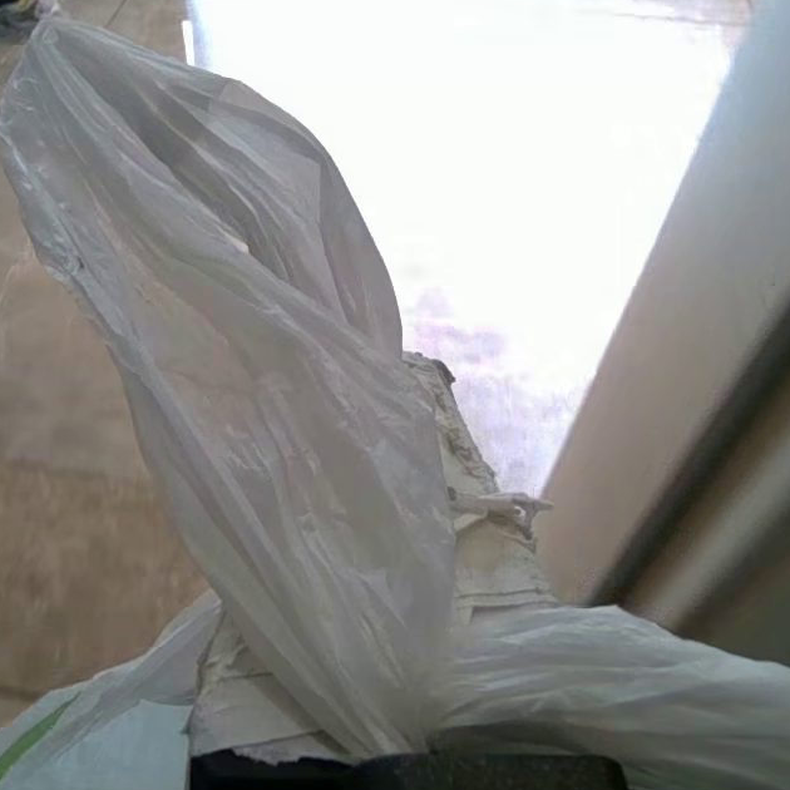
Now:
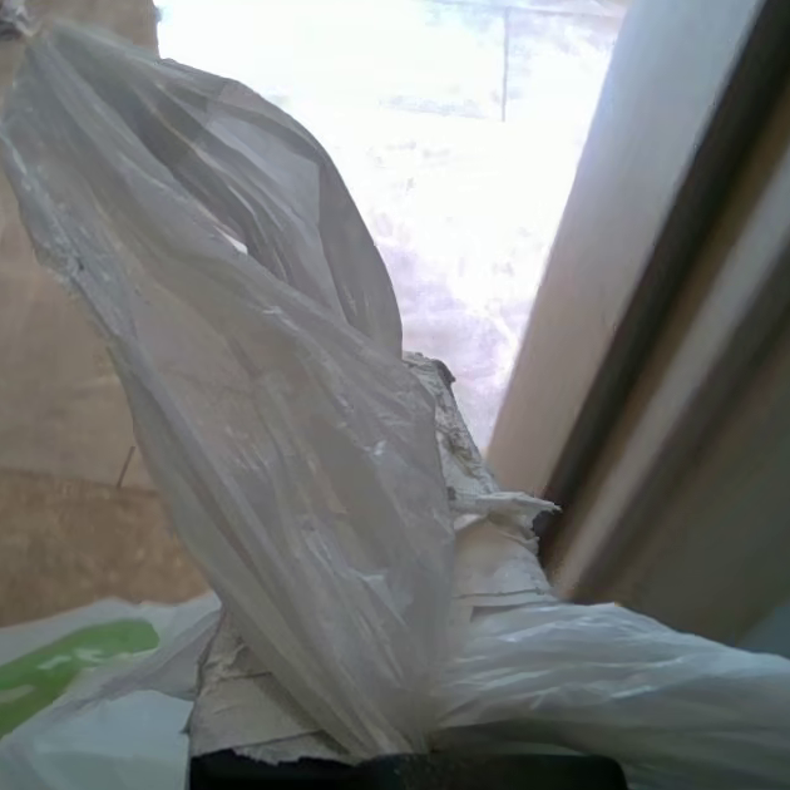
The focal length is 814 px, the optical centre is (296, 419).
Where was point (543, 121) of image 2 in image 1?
[585, 118]
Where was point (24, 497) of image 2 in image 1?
[81, 497]
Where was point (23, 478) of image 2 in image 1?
[79, 478]
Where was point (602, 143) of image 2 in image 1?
[726, 141]
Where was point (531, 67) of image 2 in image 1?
[570, 64]
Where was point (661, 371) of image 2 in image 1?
out of view
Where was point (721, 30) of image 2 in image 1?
out of view
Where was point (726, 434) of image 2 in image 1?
out of view
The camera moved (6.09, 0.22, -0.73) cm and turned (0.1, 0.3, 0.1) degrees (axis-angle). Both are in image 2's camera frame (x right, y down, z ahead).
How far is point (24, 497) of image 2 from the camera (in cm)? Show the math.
Same point in image 1: (81, 497)
Lens distortion: small
With the camera's turn undone = (81, 497) rotated by (-0.1, -0.3, -0.1) degrees = (77, 499)
Shift in x = 77 - 24 = 53 px
Pixels from centre = 77 - 296 = -219 px
Depth = (focal length * move right - pixels from centre * move ahead) / shift = (814 * 6.09 - (-219) * (-0.73)) / 53 = (4957.26 - 159.87) / 53 = 4797.39 / 53 = 90.5 cm
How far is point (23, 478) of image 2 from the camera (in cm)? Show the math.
Same point in image 1: (79, 478)
Lens distortion: small
With the camera's turn undone = (79, 478) rotated by (-0.1, -0.3, -0.1) degrees = (75, 480)
Shift in x = 75 - 23 = 52 px
Pixels from centre = 75 - 296 = -221 px
Depth = (focal length * move right - pixels from centre * move ahead) / shift = (814 * 6.09 - (-221) * (-0.73)) / 52 = (4957.26 - 161.33) / 52 = 4795.93 / 52 = 92.2 cm
